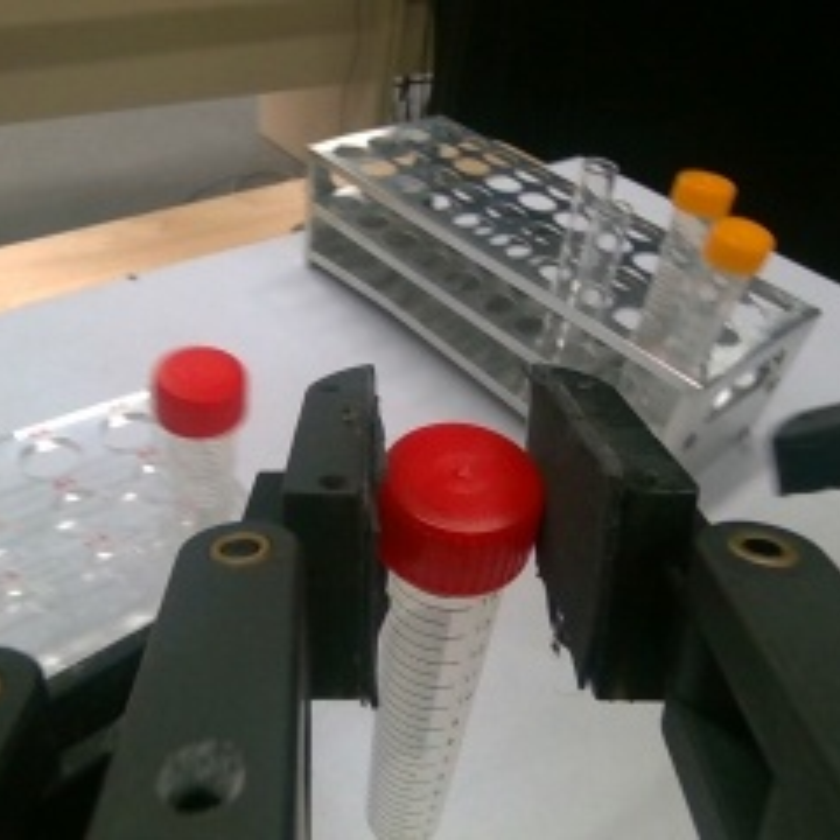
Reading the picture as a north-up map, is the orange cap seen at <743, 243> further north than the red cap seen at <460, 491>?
yes

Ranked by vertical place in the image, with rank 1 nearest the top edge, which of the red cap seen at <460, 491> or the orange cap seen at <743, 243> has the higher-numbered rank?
the red cap

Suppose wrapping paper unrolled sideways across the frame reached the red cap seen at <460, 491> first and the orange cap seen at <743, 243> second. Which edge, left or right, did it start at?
left

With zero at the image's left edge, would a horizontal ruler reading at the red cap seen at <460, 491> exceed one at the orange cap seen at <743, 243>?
no

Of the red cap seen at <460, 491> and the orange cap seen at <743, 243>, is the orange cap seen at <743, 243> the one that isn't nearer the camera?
yes

